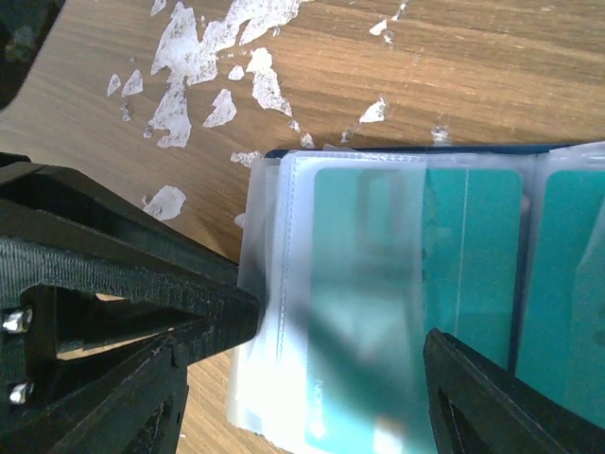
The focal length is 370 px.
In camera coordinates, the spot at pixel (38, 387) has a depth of 0.10 m.
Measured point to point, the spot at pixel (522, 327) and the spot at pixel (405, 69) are 0.08 m apart.
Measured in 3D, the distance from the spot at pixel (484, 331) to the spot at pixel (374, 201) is 0.04 m.
